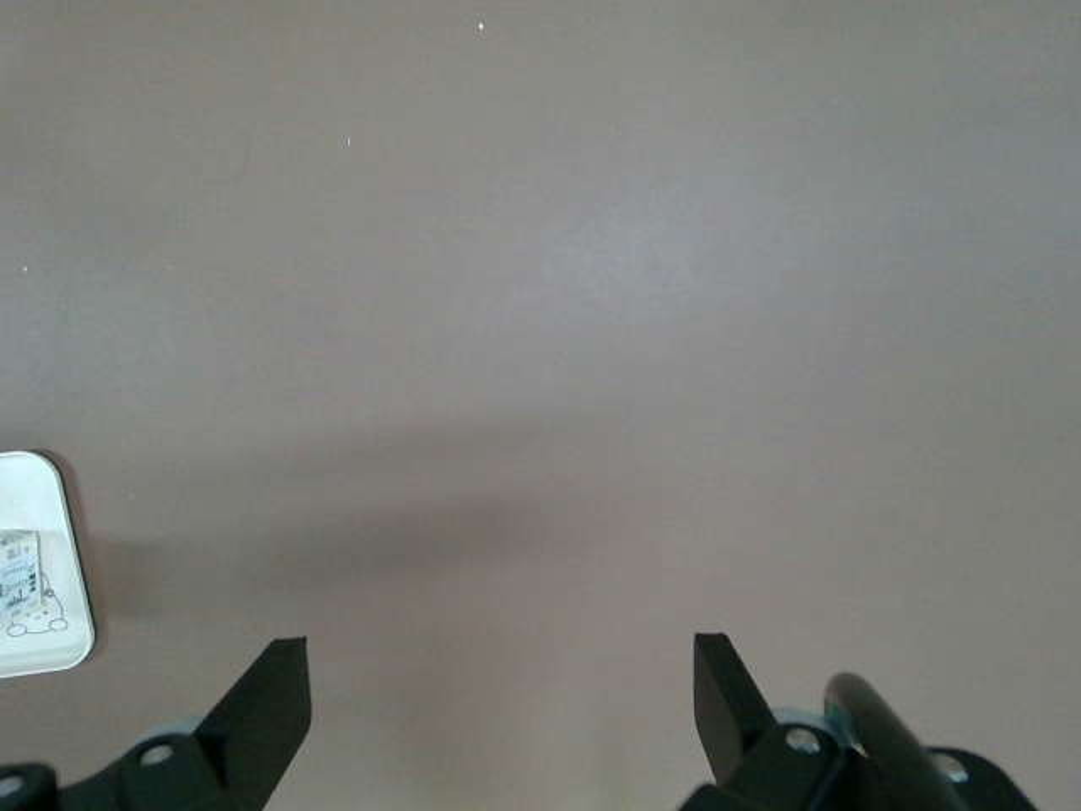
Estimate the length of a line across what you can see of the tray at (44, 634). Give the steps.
Physical size ≈ 21.4 cm
Edge pixels: (48, 458), (48, 671)
Apparent size = 671 - 458 = 213 px
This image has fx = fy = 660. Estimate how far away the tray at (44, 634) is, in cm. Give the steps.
Depth = focal length · physical size / apparent size = 660 · 21.4 / 213 = 66.3 cm
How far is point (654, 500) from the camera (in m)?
0.626
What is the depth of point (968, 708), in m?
0.649
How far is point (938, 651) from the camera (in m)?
0.642
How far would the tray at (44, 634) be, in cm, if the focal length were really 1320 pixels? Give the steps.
Depth = focal length · physical size / apparent size = 1320 · 21.4 / 213 = 132.6 cm
